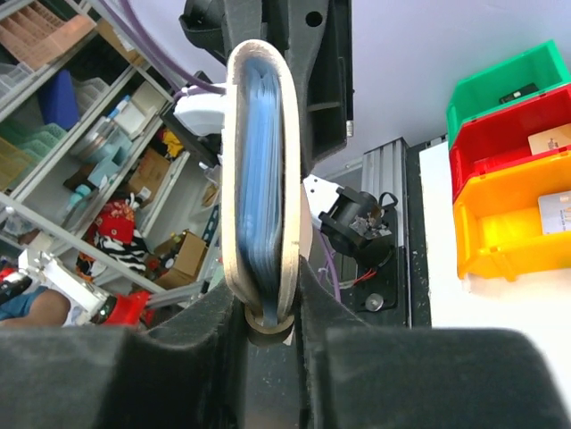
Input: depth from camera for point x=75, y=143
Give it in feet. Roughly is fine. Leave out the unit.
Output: 7
